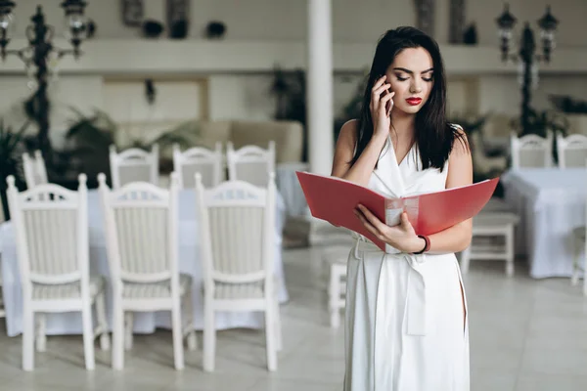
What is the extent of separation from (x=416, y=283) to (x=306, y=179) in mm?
415

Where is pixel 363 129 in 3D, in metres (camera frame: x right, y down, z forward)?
(0.19, -0.18, 2.19)

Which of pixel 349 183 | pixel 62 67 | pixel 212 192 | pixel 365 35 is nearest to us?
pixel 349 183

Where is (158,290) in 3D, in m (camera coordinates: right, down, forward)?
(-0.72, 0.51, 4.27)

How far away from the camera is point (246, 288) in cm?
428

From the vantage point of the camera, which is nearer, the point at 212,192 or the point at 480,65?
the point at 212,192

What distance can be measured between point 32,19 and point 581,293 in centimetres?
516

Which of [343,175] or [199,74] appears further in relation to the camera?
[199,74]

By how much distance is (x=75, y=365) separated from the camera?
4.45m

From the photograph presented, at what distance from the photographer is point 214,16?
11.4 m

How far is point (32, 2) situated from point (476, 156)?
6.06 m

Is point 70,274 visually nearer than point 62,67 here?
Yes

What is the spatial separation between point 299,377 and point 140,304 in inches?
36.6

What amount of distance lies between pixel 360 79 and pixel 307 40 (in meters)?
3.83

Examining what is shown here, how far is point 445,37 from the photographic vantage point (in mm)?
12312

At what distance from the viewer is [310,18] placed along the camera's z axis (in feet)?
25.6

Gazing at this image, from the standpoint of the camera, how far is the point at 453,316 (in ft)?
7.07

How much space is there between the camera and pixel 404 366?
2.13 m

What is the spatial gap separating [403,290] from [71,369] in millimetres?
2794

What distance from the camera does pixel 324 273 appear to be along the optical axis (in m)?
6.37

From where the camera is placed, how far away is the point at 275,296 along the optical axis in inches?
175

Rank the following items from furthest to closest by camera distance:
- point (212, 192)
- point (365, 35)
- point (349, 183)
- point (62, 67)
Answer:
point (365, 35), point (62, 67), point (212, 192), point (349, 183)

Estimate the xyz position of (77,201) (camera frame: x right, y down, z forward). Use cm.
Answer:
(-111, 3, 412)
